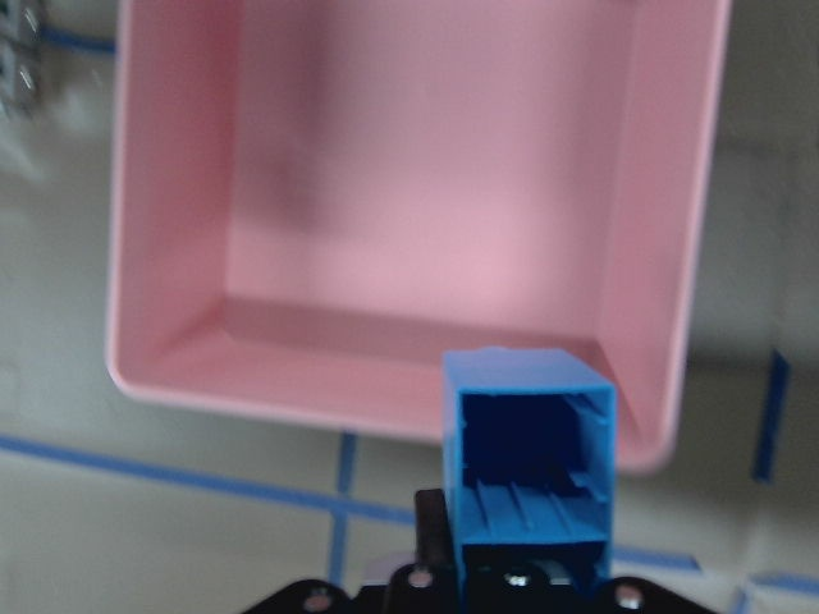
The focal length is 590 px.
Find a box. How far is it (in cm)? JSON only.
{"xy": [383, 191], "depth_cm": 34.4}
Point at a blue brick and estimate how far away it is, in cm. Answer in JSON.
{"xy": [529, 448], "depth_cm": 17.0}
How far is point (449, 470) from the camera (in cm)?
15.8
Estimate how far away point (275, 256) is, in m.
0.353
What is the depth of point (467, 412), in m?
0.169
